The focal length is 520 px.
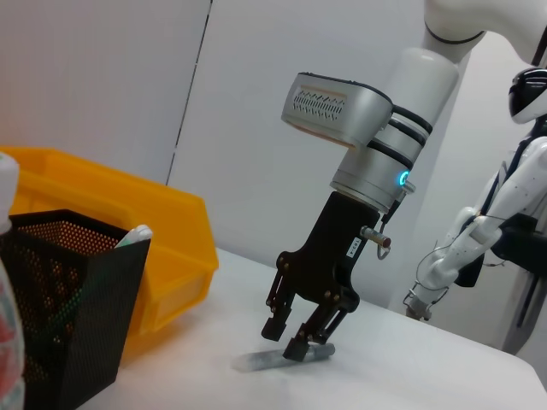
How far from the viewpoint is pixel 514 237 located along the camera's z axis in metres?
1.87

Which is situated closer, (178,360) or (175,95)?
(178,360)

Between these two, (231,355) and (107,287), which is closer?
(107,287)

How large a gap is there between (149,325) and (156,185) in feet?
0.53

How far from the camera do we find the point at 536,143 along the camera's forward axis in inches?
69.99

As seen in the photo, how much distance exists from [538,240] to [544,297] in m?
0.21

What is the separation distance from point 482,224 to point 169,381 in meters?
1.56

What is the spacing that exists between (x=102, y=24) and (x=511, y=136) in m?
2.04

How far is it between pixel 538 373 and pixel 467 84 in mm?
1203

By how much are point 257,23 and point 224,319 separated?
478 mm

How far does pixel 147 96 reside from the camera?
75.2cm

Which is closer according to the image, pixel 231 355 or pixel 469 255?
pixel 231 355

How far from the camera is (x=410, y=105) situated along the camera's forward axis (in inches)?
17.24

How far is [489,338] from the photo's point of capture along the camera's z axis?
214.8cm

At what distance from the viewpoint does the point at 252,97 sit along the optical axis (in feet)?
2.69

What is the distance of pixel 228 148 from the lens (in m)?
0.84

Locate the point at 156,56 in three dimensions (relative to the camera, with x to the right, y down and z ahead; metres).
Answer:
(-0.157, -0.213, 0.741)

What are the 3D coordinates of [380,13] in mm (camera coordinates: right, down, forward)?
(162, -280, 756)

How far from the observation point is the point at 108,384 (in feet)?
1.21

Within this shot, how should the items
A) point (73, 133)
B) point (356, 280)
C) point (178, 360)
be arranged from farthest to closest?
point (356, 280) > point (73, 133) > point (178, 360)

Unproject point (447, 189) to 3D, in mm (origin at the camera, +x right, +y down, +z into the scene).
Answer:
(799, -81, 2334)

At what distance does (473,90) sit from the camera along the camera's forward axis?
2.27 meters

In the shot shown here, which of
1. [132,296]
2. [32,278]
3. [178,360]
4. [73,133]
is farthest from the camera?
[73,133]
